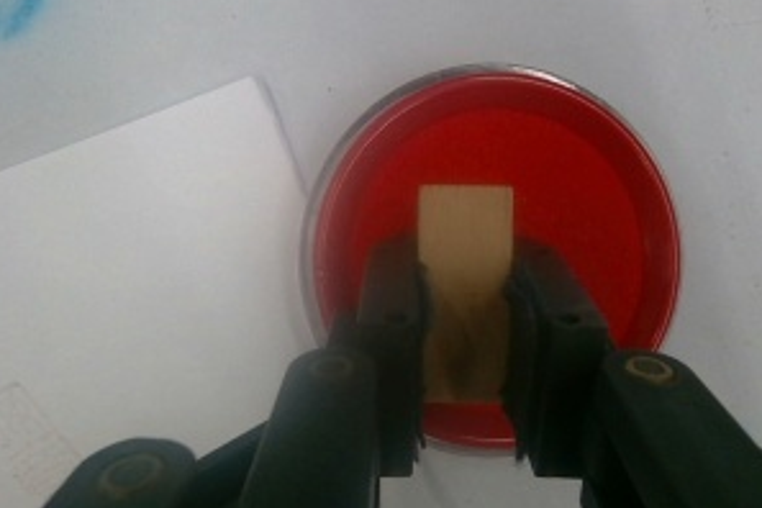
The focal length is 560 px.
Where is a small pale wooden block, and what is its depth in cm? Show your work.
Location: (463, 211)
Edge pixels: (465, 186), (465, 398)
Size in the image = 398 - 186 = 212 px
Physical size: about 3.5 cm
Distance = focal length * physical size / size in the image = 560 * 3.5 / 212 = 9.2 cm
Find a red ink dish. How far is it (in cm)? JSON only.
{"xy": [483, 124], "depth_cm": 11.3}
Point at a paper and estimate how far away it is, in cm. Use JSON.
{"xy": [91, 324], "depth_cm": 11.7}
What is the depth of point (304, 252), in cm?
11.3
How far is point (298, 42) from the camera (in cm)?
12.1
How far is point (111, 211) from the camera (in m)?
0.12
